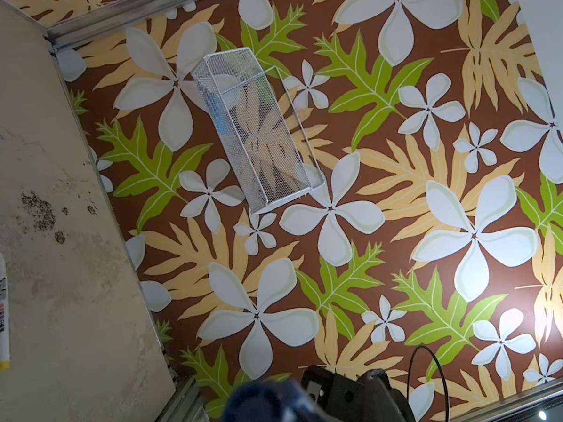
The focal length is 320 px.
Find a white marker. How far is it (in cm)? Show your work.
Location: (1, 306)
Edges: (0, 252), (3, 369)
Apparent span = √((3 - 0)² + (369 - 252)²) = 117 px
Physical span ≈ 12.8 cm
Depth = focal length × physical span / apparent span = 320 × 12.8 / 117 = 35.0 cm
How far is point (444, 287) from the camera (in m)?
0.689
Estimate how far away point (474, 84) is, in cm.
67.1
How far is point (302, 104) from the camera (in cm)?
67.5
